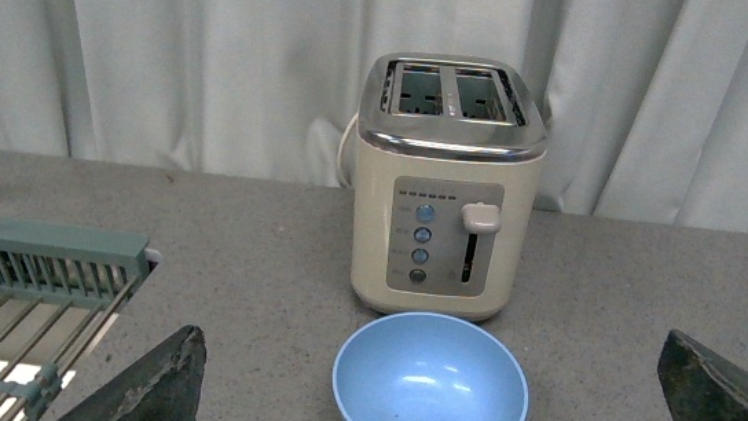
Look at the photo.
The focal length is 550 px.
Along the approach axis only, how far from the fingertips to the blue bowl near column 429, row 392? (Unit: mm) 236 millimeters
Where is the blue bowl vertically relative to where my hand is pointing, in the wrist camera image? (Unit: mm) 247 millimeters down
